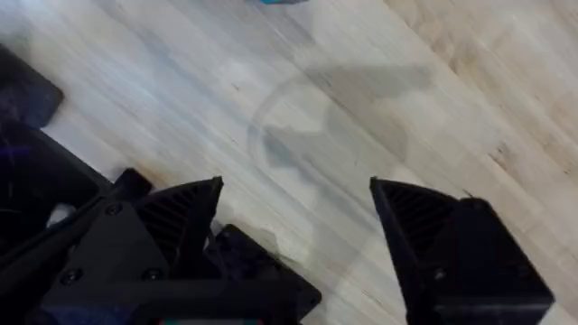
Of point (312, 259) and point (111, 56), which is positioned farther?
point (312, 259)

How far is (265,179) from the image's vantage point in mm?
497

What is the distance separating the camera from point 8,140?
0.47 metres

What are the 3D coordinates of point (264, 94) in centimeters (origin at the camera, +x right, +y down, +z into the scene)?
(-4.0, -8.8, 46.2)

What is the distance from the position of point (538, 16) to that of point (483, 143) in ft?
0.57

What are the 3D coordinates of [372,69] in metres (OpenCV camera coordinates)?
(0.108, -0.120, 0.448)

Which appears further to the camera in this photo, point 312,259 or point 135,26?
point 312,259

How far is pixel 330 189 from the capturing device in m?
0.50

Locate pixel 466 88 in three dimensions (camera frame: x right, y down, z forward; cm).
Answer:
(23.7, -9.4, 45.1)

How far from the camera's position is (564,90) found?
17.65 inches

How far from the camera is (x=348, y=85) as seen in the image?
454mm

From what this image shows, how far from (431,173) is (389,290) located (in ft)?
0.68

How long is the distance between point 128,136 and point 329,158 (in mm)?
296

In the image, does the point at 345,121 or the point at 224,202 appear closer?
the point at 345,121

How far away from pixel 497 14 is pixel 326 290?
47.0 centimetres

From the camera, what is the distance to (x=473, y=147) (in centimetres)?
47.3

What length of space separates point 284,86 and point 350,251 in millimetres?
278

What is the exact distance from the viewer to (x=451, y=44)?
17.17 inches

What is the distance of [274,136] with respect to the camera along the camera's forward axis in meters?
0.48

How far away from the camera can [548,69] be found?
1.448 feet

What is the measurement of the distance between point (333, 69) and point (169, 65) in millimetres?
226
